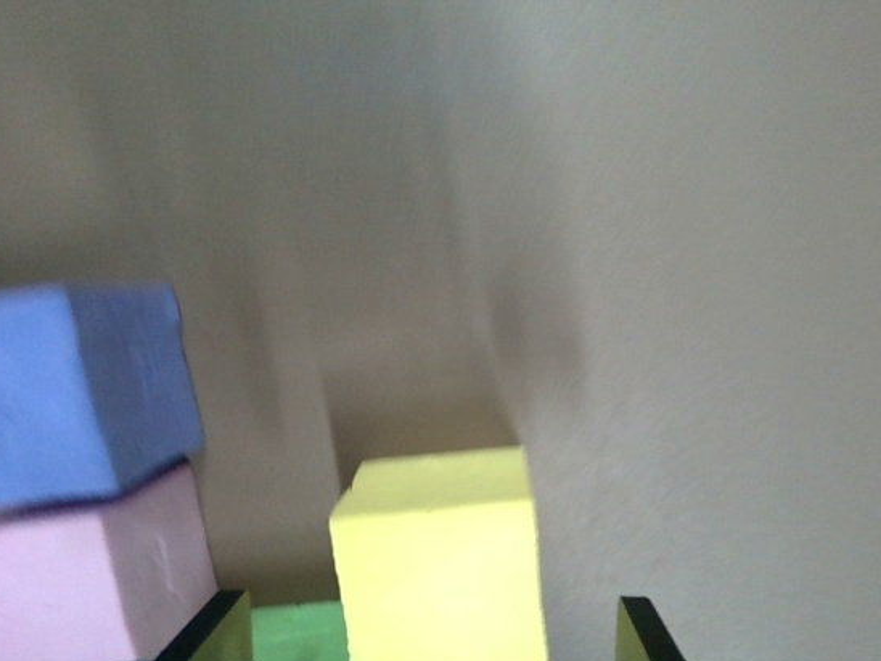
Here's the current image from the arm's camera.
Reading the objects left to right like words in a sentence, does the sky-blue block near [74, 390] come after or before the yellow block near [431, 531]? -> Before.
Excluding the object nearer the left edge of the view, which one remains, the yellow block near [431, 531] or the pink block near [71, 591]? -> The yellow block.
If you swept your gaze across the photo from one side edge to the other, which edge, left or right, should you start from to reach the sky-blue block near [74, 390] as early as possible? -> Left.
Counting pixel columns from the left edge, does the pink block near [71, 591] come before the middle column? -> Yes.
